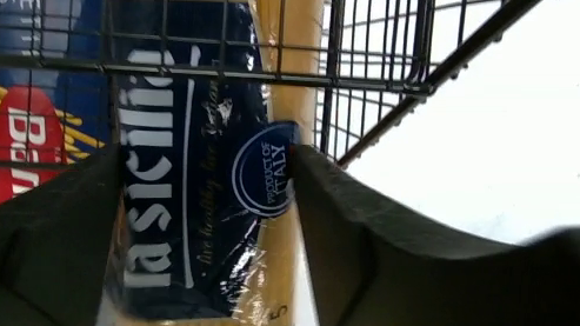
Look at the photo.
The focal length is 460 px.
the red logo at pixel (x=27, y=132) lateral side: Left.
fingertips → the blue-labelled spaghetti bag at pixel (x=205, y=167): 0.3 inches.
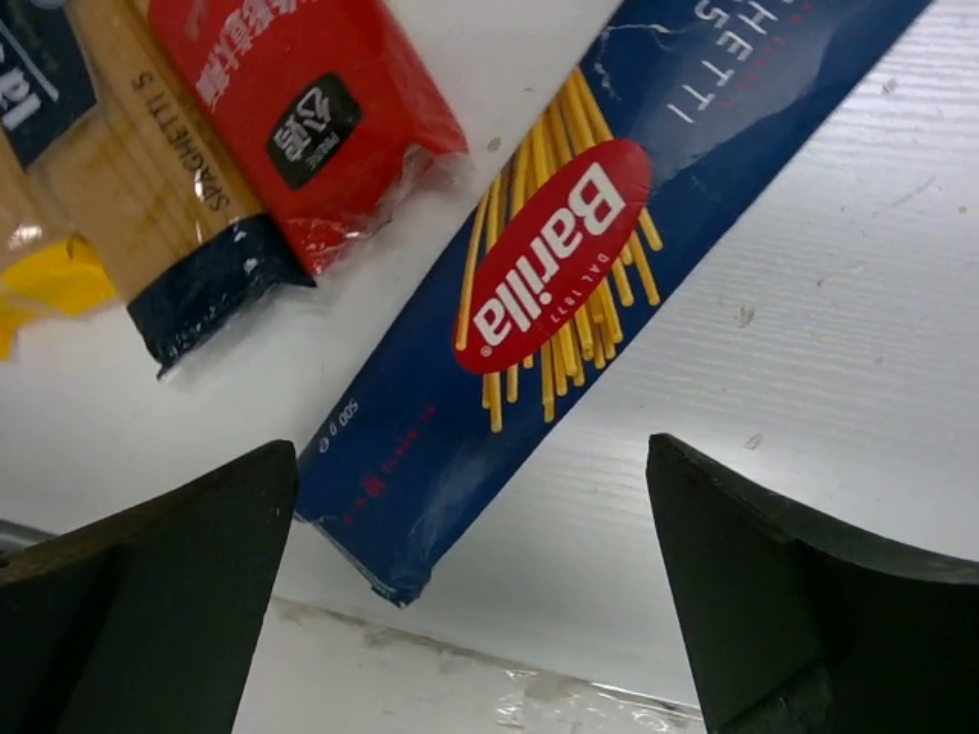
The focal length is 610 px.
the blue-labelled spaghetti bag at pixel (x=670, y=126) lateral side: Right.
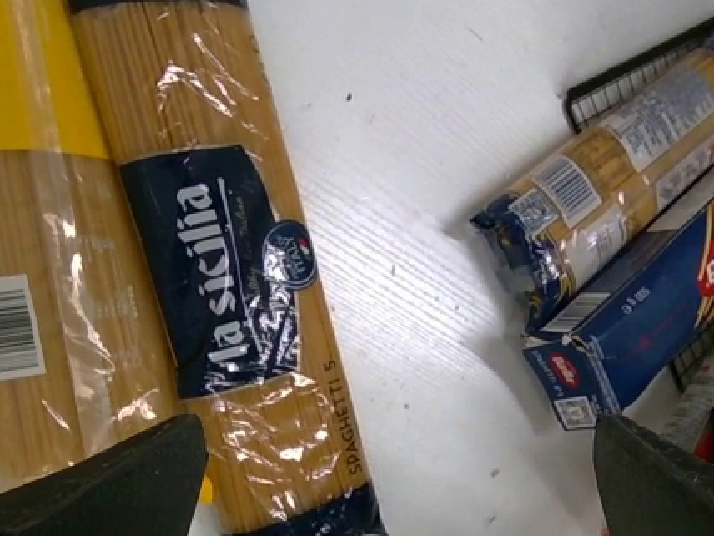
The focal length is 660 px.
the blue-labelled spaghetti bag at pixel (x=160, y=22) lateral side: Left.
